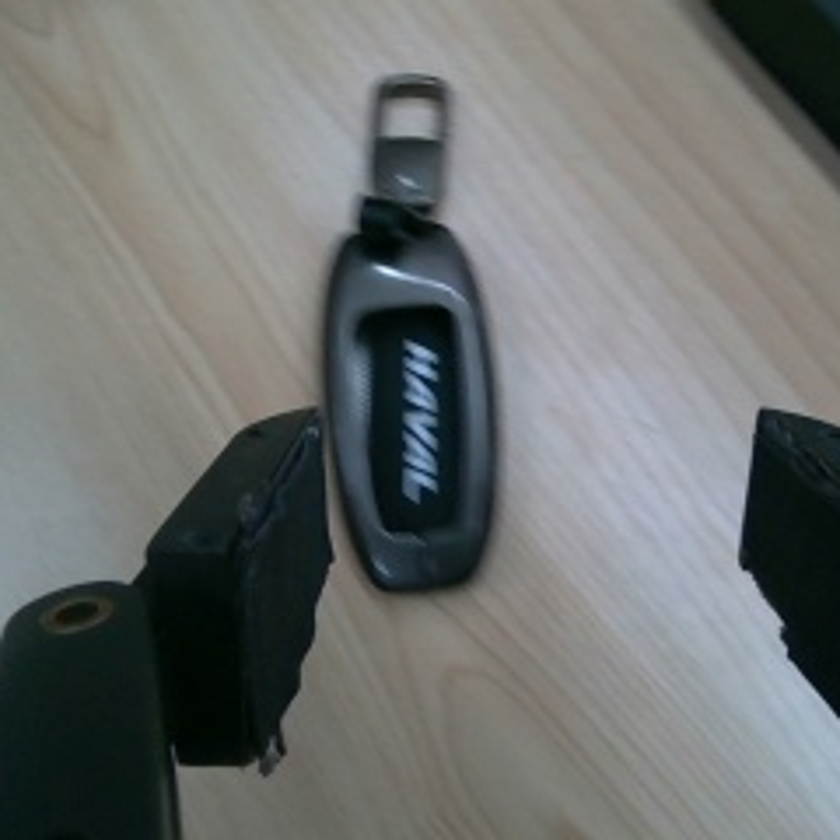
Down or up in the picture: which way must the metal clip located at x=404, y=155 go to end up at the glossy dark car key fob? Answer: down
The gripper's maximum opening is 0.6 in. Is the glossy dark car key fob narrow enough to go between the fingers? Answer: no
